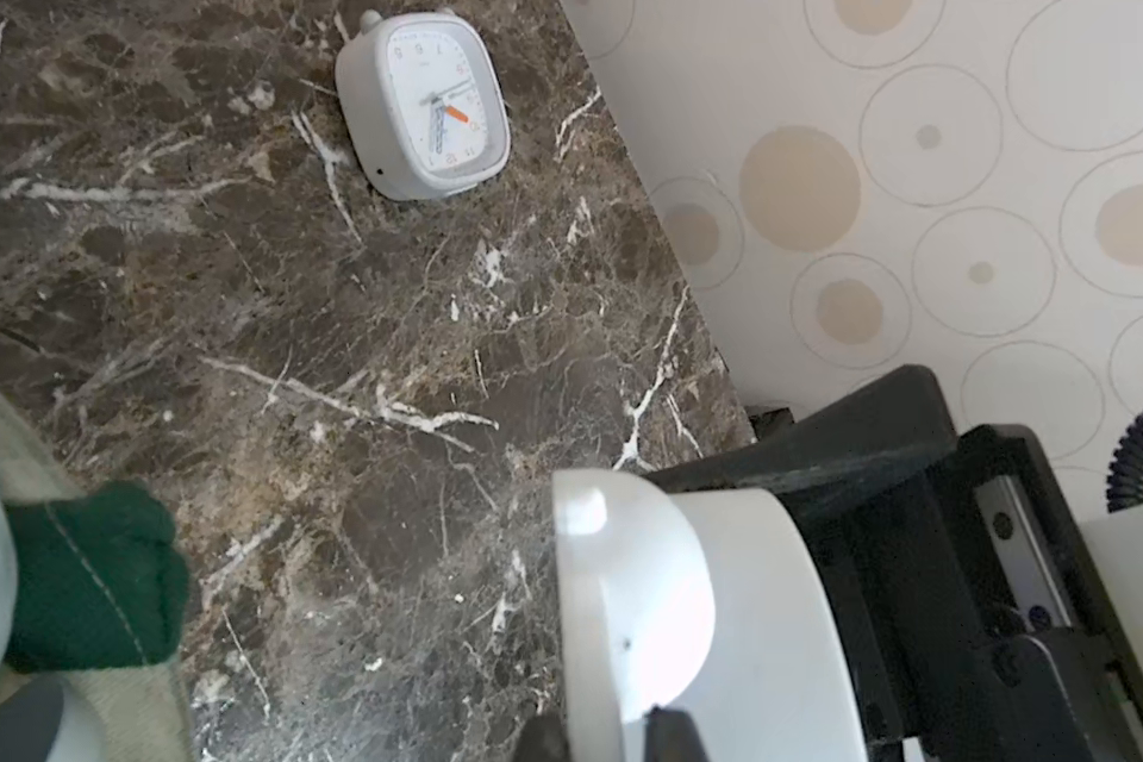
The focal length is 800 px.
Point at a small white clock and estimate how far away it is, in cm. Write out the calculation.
Location: (418, 88)
Edge pixels: (346, 123), (496, 77)
Size in the image = √((496 - 346)² + (123 - 77)²) = 157 px
Real size ≈ 9.2 cm
Distance from the camera = focal length · real size / size in the image = 800 · 9.2 / 157 = 46.9 cm
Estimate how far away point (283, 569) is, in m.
0.350
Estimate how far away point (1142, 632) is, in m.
0.159
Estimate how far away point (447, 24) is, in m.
0.453
